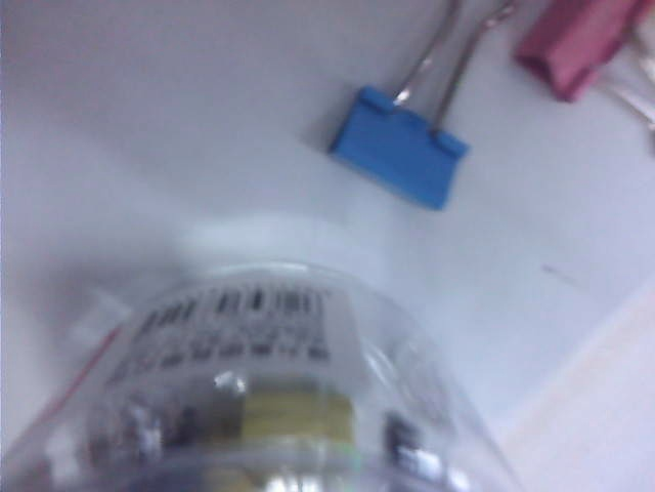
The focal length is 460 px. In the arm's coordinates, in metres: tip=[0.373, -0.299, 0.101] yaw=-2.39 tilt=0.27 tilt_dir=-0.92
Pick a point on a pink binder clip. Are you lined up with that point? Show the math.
Pink binder clip: pixel (576, 36)
Spot straight below the gripper: (297, 374)
Gap right in the image ≈ 0.055 m
Gap up in the image ≈ 0.079 m
Image right, in the arm's axes = (cos(yaw), sin(yaw)) = (cos(-2.39), sin(-2.39)) = (-0.731, -0.683)
Image up, in the arm's axes = (-sin(yaw), cos(yaw)) = (0.683, -0.731)
Move = gap right * image right + gap up * image up = 0.055 * (-0.731, -0.683) + 0.079 * (0.683, -0.731) = (0.014, -0.095) m
Target = tip + move = (0.373, -0.299) + (0.014, -0.095) = (0.387, -0.394) m
Distance to move = sqrt(0.014^2 + (-0.095)^2) = 0.096 m
Lined up (within 0.02 m)? 0.096 >= 0.02, so no
